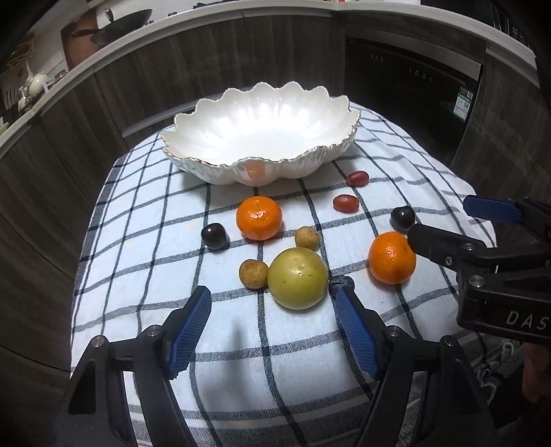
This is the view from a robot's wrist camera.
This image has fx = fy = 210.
- the yellow-green round fruit at pixel <297, 273> width, estimated: 4 cm
- nearer to lens (the white scalloped bowl / the yellow-green round fruit at pixel <297, 273>): the yellow-green round fruit
- the blue-checked white cloth depth estimate: 13 cm
- sensor-to-orange at pixel <391, 258> distance: 15 cm
